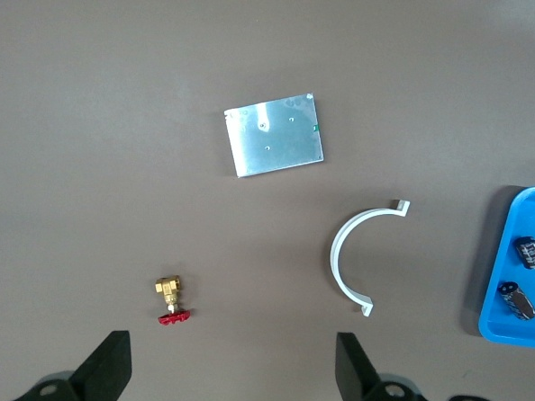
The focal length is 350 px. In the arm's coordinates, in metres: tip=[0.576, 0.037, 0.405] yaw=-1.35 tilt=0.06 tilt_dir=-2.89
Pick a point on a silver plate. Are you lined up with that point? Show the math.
Silver plate: pixel (275, 135)
Spot straight below the gripper: (248, 221)
Offset right in the picture ≈ 0.043 m
Offset up in the picture ≈ 0.134 m
Picture right, in the arm's axes = (cos(yaw), sin(yaw)) = (cos(-1.35), sin(-1.35)) = (0.219, -0.976)
Picture up, in the arm's axes = (-sin(yaw), cos(yaw)) = (0.976, 0.219)
Move = offset right × picture right + offset up × picture up = 0.043 × (0.219, -0.976) + 0.134 × (0.976, 0.219) = (0.140, -0.013) m
New position = tip + move = (0.576, 0.037) + (0.140, -0.013) = (0.716, 0.024) m
Distance to move = √(0.140² + (-0.013)²) = 0.141 m
Lined up (within 0.02 m)? 0.141 ≥ 0.02, so no
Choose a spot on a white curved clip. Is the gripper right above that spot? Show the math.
White curved clip: pixel (358, 298)
Spot straight below the gripper: (248, 221)
Offset right in the picture ≈ 0.176 m
Offset up in the picture ≈ -0.128 m
Picture right, in the arm's axes = (cos(yaw), sin(yaw)) = (cos(-1.35), sin(-1.35)) = (0.219, -0.976)
Picture up, in the arm's axes = (-sin(yaw), cos(yaw)) = (0.976, 0.219)
Move = offset right × picture right + offset up × picture up = 0.176 × (0.219, -0.976) + (-0.128) × (0.976, 0.219) = (-0.086, -0.200) m
New position = tip + move = (0.576, 0.037) + (-0.086, -0.200) = (0.490, -0.163) m
Distance to move = √((-0.086)² + (-0.200)²) = 0.218 m
Lined up (within 0.02 m)? 0.218 ≥ 0.02, so no
